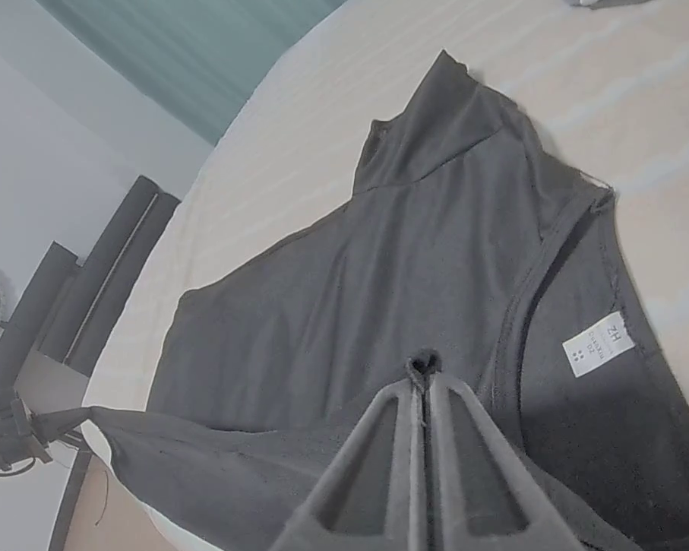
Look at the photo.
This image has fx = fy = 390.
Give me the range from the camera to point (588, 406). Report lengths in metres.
It's 0.151 m away.
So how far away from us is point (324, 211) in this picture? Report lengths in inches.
I'd estimate 17.2 in.
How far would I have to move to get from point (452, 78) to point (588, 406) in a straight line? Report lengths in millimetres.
Best guess: 283 mm.
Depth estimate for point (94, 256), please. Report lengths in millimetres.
2105 mm.
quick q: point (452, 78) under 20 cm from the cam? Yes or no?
no
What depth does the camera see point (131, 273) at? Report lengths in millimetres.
It's about 2197 mm away.
